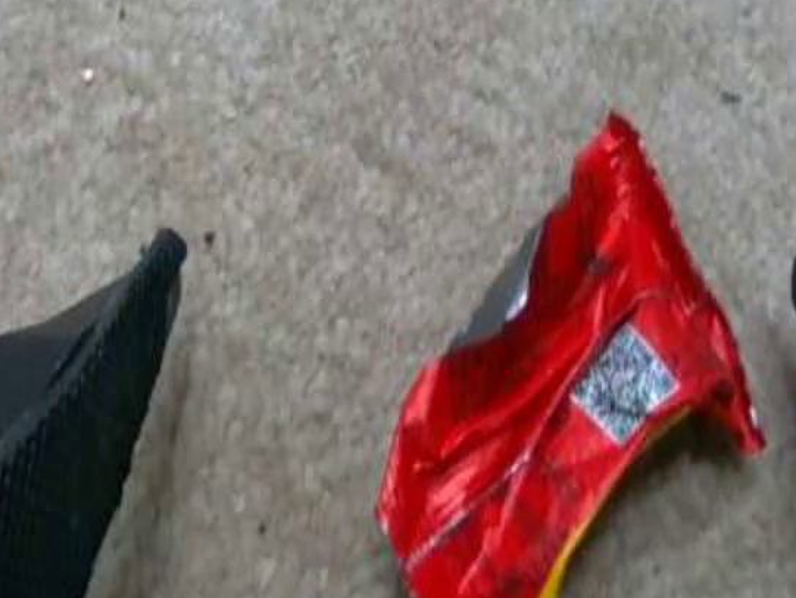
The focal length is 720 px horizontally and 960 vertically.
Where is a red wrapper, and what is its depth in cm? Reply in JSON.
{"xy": [552, 421], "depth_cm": 11.1}
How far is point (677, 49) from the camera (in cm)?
16.8
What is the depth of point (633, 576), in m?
0.115
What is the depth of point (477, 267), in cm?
14.0
